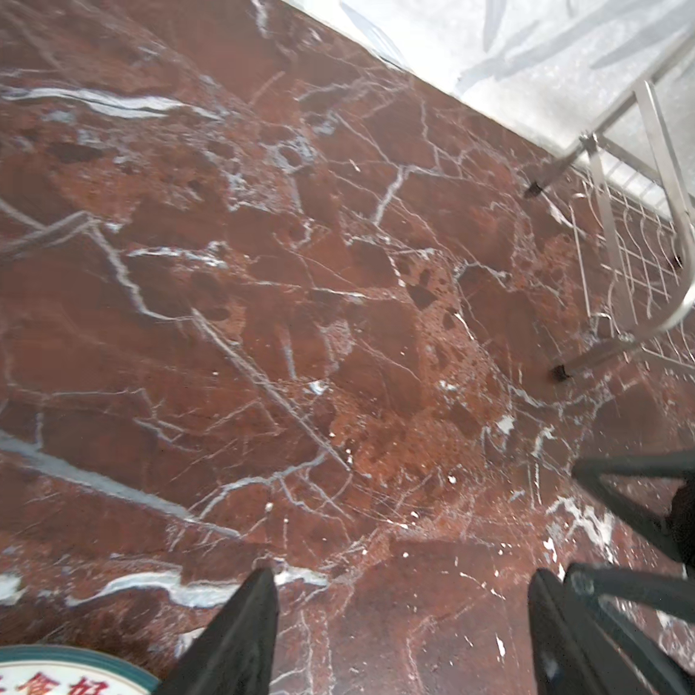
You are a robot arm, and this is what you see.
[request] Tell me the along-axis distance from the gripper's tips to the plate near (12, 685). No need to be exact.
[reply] 3 cm
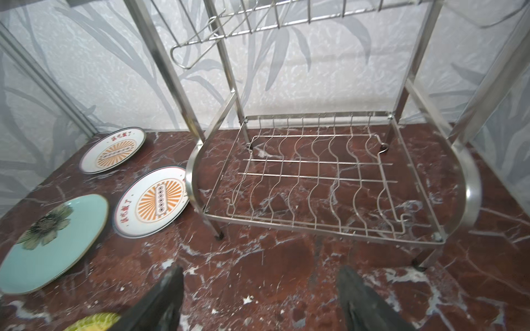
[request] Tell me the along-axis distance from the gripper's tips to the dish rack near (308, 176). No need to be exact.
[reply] 29 cm
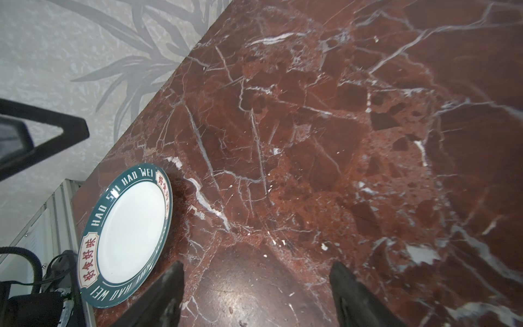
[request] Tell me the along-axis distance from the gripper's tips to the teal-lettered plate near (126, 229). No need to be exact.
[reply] 17 cm
